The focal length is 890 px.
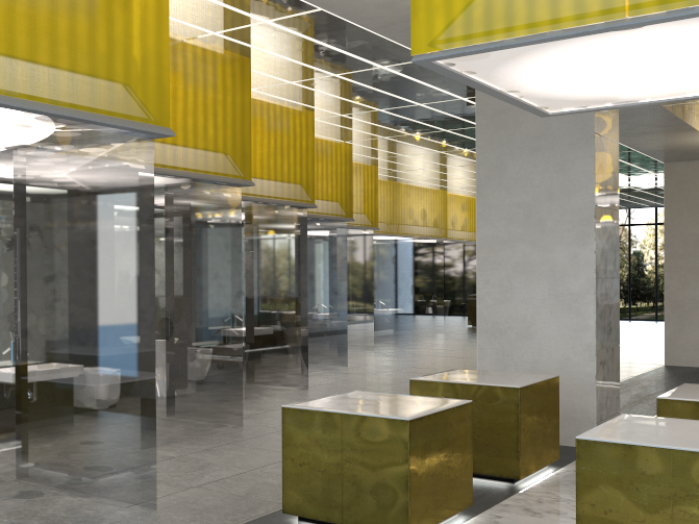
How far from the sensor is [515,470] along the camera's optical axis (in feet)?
35.6

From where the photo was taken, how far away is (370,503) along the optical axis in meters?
8.34

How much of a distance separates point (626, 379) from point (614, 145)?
9.58 m

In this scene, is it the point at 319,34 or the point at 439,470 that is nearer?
the point at 439,470

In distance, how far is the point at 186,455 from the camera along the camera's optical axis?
11.8 metres

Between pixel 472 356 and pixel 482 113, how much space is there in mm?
14764

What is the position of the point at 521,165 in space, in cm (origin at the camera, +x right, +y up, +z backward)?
(238, 140, -1405)

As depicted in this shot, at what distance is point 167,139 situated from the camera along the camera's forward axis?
12431 millimetres

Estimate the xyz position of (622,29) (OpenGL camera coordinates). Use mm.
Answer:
(1831, 1621, -6995)

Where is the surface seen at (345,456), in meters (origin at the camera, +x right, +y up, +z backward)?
(-0.06, -1.80, -8.46)

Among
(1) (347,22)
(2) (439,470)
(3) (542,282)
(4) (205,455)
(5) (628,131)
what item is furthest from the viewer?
(5) (628,131)

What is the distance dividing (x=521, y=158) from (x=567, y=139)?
652 mm

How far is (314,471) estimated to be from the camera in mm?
8595

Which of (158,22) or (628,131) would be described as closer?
(158,22)

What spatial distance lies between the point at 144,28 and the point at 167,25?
0.38m

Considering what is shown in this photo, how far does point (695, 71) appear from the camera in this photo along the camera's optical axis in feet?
28.6

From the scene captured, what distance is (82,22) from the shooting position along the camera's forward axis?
7.90m

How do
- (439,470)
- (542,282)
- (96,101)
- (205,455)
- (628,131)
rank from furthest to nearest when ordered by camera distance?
1. (628,131)
2. (542,282)
3. (205,455)
4. (439,470)
5. (96,101)

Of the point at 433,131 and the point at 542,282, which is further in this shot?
the point at 433,131

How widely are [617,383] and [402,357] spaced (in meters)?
13.0

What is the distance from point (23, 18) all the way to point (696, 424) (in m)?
6.62

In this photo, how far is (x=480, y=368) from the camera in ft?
46.8

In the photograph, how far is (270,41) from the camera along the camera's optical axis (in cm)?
1343
